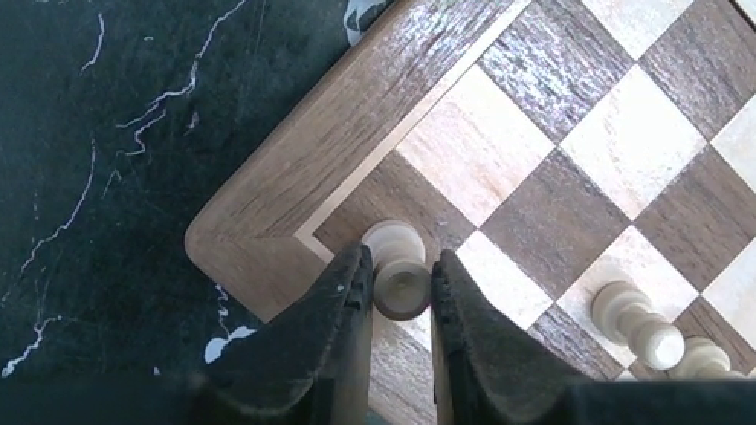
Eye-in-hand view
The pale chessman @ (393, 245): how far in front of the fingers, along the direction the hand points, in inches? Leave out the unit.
0.4
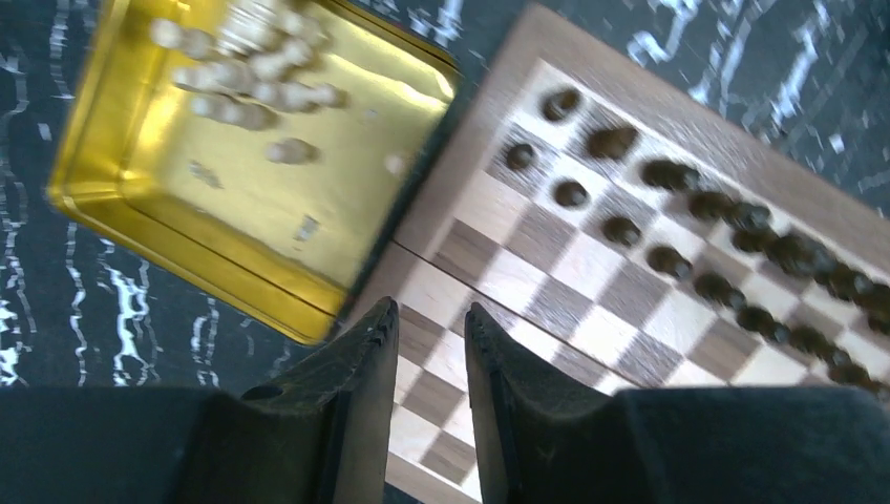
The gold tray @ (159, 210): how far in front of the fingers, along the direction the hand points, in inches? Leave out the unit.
4.9
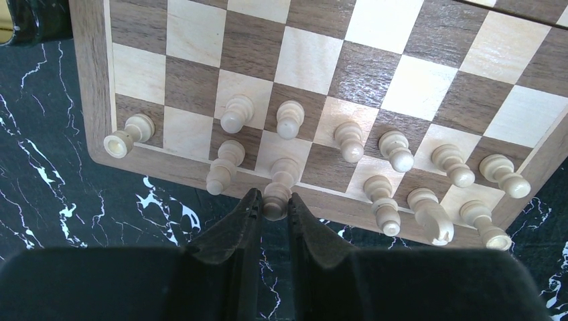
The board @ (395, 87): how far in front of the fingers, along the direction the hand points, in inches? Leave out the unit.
1.9
